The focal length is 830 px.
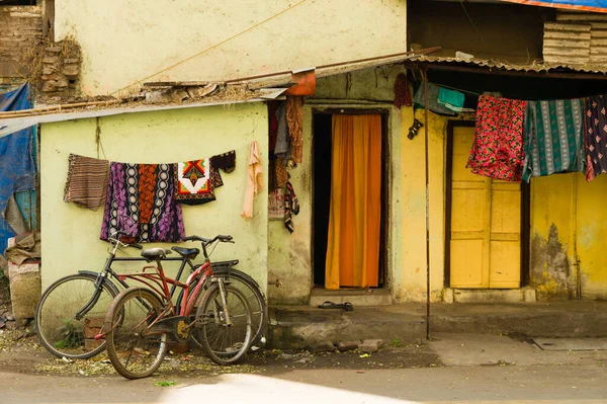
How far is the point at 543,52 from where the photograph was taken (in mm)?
11078

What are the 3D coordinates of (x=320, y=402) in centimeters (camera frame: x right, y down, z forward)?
(14, 174, 721)

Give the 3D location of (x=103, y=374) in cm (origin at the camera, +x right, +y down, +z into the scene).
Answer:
(-196, 168, 812)

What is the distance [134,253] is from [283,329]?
6.24 ft

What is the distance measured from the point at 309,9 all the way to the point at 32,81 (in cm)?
360

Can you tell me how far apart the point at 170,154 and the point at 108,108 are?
864 millimetres

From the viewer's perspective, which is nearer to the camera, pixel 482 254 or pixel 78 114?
pixel 78 114

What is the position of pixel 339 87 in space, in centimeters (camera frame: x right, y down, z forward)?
(47, -149, 1085)

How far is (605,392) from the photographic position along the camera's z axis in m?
7.70

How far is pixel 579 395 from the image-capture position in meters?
7.55

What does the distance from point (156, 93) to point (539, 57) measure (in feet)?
17.3

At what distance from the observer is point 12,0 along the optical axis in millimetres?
10750

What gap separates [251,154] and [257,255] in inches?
45.4

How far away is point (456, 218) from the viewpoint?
36.7 feet

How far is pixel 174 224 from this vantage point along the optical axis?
9219mm

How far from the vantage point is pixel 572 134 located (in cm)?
1001

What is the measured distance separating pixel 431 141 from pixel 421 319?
250 cm

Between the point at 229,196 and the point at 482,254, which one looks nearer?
the point at 229,196

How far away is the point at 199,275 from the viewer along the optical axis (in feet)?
28.5

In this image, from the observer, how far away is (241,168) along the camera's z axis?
367 inches

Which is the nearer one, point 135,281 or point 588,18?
point 135,281
